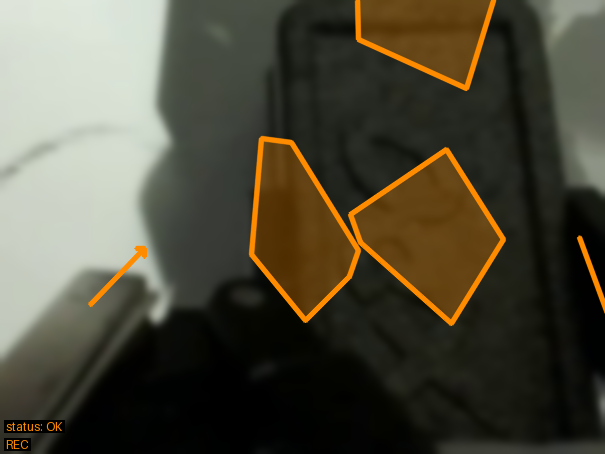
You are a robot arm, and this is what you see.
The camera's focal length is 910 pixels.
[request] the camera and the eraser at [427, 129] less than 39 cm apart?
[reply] yes
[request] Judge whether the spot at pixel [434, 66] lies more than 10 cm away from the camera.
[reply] yes
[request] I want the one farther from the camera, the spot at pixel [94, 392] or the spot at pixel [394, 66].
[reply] the spot at pixel [394, 66]
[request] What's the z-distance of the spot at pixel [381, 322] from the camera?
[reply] approximately 14.8 cm
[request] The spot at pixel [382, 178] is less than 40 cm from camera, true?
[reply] yes
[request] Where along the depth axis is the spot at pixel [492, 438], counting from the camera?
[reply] approximately 14.4 cm
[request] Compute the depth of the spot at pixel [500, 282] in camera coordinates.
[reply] approximately 15.1 cm
